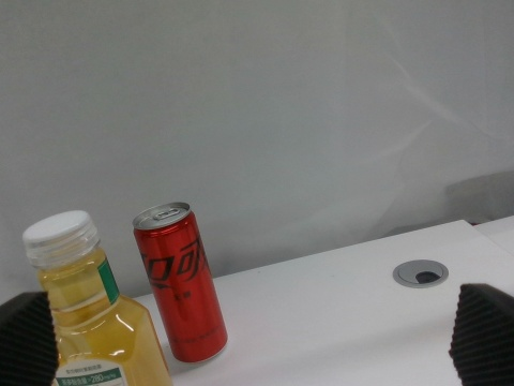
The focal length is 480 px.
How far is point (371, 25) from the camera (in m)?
0.584
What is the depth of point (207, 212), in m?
0.623
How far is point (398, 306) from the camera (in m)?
0.485
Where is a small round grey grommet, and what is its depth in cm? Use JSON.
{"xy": [419, 273], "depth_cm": 53.0}
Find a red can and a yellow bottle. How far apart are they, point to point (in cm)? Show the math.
Red can: at (167, 231), depth ≈ 41.6 cm
Yellow bottle: at (107, 342), depth ≈ 28.8 cm
Difference in the image plane ≈ 6.0 cm
Depth difference = 41.6 - 28.8 = 12.8 cm
Straight-line distance = √(difference in the image plane² + depth difference²) = √(6.0² + 12.8²) = 14.1 cm
